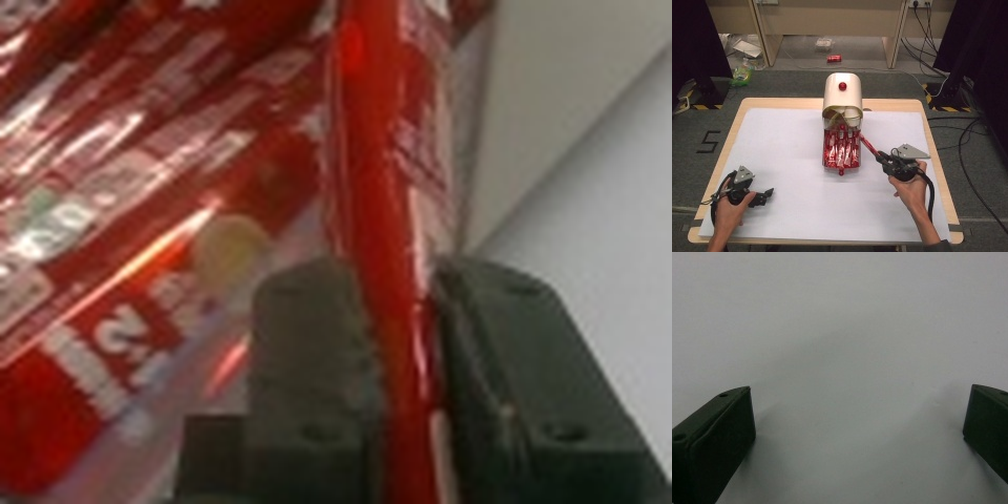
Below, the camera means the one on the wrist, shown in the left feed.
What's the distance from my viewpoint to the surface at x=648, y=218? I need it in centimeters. 29.0 centimeters
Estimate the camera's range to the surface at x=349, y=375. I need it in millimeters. 84 millimeters
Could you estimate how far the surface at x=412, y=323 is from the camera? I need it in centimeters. 9.6 centimeters
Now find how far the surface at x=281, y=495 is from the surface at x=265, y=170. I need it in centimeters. 11.9 centimeters
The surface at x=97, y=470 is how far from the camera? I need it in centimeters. 16.8 centimeters
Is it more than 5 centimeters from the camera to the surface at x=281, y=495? yep
